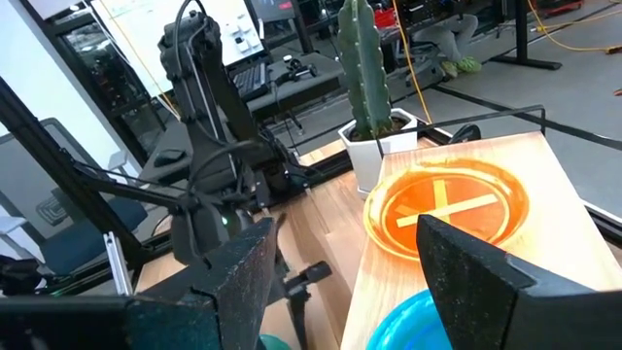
> I want to know how far the point at 499,205 is from the camera. Report lengths in feet.
1.0 feet
> I'm trying to figure out if the point at 315,61 or the point at 121,184 is closer to the camera. Which?
The point at 121,184
> Work out how far the point at 603,24 is from the point at 315,61. Report lengths in feet.
11.5 feet
> I'm trying to figure out if the point at 574,60 or the point at 384,184 is closer to the camera. Which?
The point at 384,184
> depth of the point at 603,24
Report lengths in feet.
10.0 feet
> Guess how far the point at 442,85 is from the lens. Report lengths in feet.
10.4 feet
> how far apart the point at 499,205 and the point at 384,184
Report lengths in feet.
0.4 feet
> What is the distance between the point at 442,85 and the point at 574,60, measured point to point, in feet?
3.5 feet
